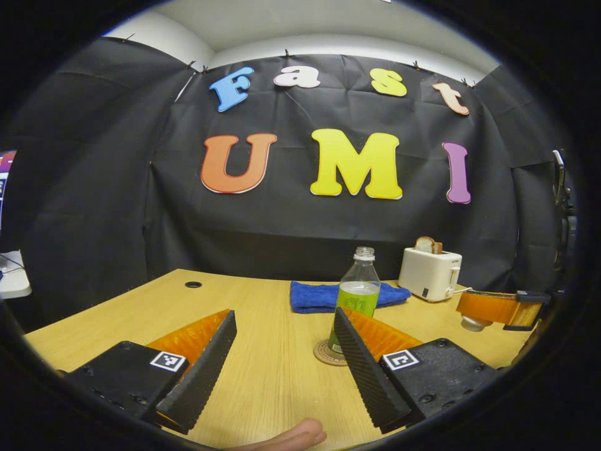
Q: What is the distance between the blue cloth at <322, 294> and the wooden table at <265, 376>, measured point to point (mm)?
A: 301 mm
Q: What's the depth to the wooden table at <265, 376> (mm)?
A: 190 mm
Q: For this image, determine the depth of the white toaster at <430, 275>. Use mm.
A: 462 mm
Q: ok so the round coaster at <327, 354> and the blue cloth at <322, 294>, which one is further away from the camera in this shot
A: the blue cloth
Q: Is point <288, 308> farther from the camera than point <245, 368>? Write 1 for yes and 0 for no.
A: 1
